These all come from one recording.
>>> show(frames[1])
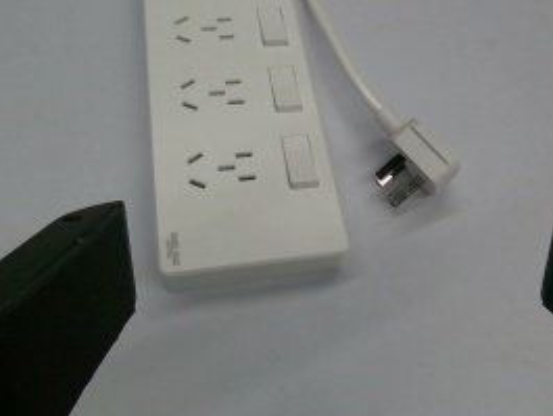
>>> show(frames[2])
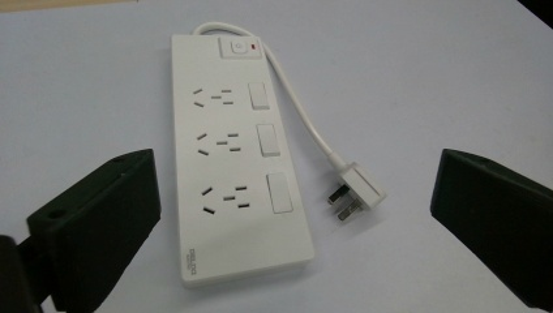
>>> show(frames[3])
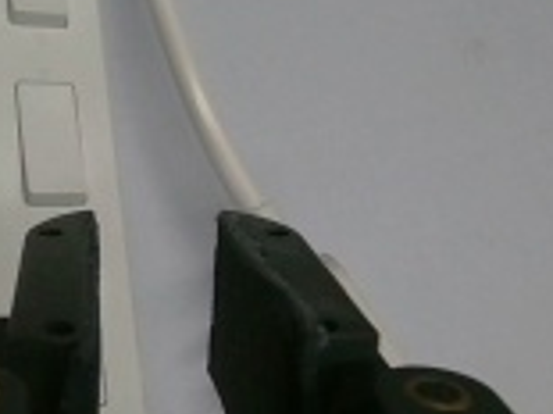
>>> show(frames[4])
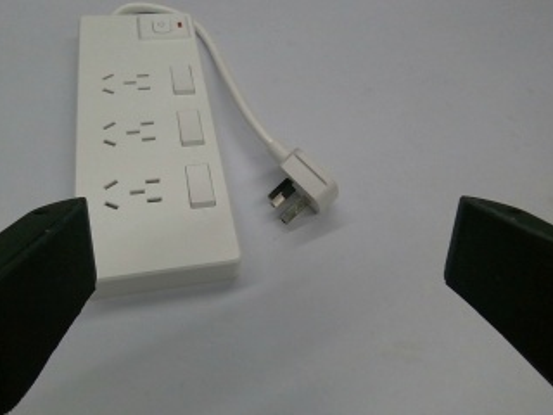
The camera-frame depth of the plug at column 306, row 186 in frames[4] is 21.9 centimeters.
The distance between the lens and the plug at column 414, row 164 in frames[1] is 22.2 centimeters.
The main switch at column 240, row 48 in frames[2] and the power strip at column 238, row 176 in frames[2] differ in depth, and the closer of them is the power strip.
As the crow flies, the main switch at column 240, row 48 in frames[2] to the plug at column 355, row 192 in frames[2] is 16.3 centimeters.
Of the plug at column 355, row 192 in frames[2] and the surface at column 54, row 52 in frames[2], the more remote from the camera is the surface at column 54, row 52 in frames[2].
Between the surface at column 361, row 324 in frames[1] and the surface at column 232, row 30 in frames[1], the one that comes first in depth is the surface at column 361, row 324 in frames[1].
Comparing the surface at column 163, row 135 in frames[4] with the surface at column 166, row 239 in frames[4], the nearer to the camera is the surface at column 166, row 239 in frames[4].
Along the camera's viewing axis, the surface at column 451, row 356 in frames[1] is 21.2 centimeters out.
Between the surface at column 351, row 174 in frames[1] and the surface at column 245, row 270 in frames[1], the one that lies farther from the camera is the surface at column 351, row 174 in frames[1].
